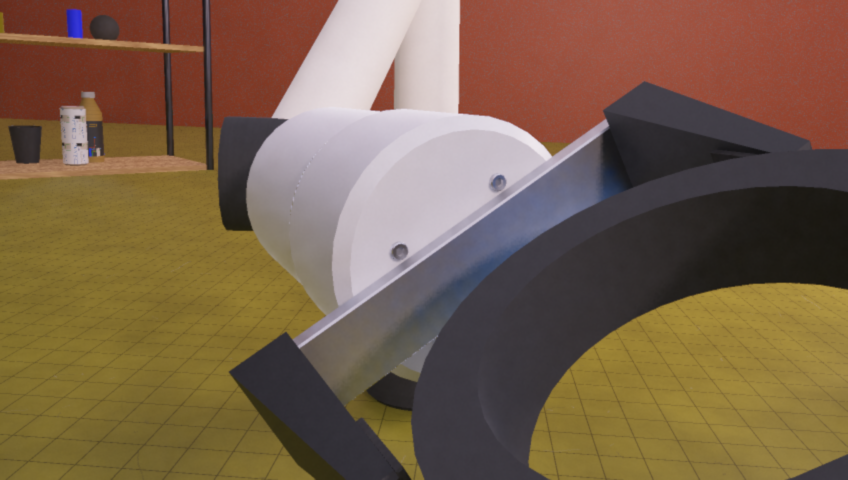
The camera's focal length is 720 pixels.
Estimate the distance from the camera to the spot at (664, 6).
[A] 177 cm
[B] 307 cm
B
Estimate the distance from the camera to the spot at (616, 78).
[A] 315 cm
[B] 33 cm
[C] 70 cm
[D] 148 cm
A
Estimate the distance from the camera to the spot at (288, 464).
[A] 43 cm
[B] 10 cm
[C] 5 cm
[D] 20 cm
A
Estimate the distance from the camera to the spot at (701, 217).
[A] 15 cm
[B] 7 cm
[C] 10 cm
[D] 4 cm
A
